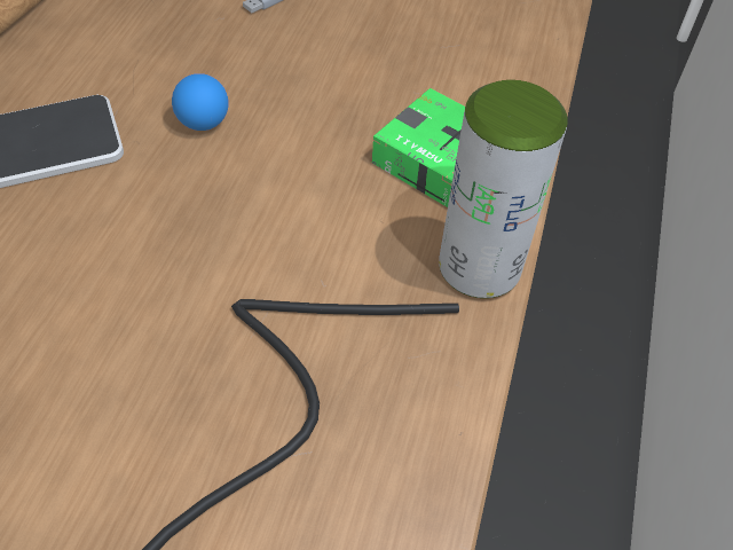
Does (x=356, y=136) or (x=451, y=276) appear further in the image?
(x=356, y=136)

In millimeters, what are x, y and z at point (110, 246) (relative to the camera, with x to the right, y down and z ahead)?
(-165, -18, 522)

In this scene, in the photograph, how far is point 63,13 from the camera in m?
0.670

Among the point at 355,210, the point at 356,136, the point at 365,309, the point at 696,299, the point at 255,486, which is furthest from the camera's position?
the point at 696,299

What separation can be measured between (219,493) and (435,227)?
0.226 meters

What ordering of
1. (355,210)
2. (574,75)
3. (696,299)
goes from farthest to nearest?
(696,299), (574,75), (355,210)

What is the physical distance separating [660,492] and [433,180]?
87.9 centimetres

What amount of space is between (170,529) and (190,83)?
12.00 inches

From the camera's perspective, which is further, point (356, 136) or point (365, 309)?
point (356, 136)

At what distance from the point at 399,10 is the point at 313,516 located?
44.4 centimetres

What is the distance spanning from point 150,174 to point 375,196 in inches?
6.15

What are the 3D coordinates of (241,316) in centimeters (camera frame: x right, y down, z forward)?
(-7.5, 2.5, 48.7)

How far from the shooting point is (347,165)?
57.4cm

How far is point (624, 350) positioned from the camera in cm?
154.3

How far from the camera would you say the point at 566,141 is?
74.39 inches

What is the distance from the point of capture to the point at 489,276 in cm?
48.5

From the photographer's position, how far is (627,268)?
1.665 metres

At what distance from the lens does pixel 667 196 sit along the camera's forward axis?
175.9cm

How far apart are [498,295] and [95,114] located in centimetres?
31.7

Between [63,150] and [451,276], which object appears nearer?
[451,276]

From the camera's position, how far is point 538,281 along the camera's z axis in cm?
163.6

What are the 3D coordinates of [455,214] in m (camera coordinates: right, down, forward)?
(0.051, -0.034, 0.464)

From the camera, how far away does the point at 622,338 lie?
5.115 feet
